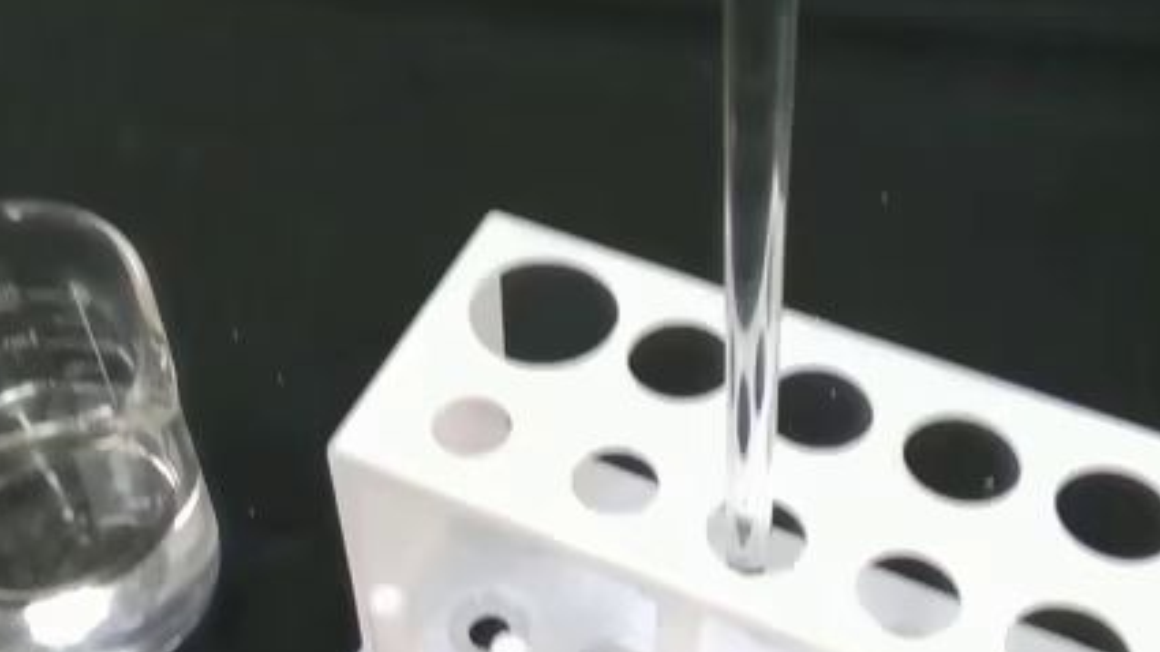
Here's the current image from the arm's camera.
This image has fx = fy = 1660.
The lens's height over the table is 353 mm.
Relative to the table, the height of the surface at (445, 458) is 90 mm.
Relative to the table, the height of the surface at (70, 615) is 31 mm.
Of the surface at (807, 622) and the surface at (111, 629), the surface at (111, 629) is lower.
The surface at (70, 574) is 44 mm above the table.
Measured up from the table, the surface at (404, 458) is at 89 mm.
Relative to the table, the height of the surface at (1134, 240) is 0 mm.
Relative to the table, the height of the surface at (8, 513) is 73 mm.
